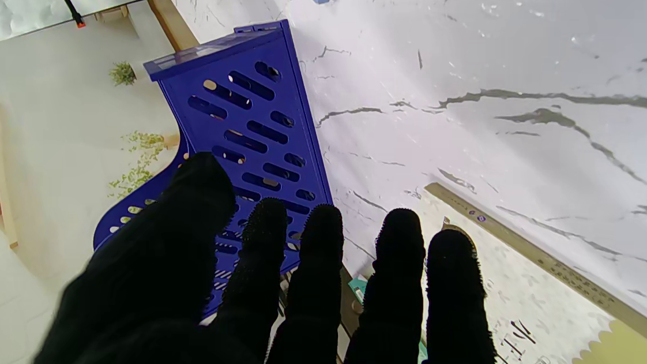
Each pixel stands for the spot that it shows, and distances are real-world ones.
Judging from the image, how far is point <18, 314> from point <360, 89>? 727mm
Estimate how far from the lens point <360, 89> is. 233mm
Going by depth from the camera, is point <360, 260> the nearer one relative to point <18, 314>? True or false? True
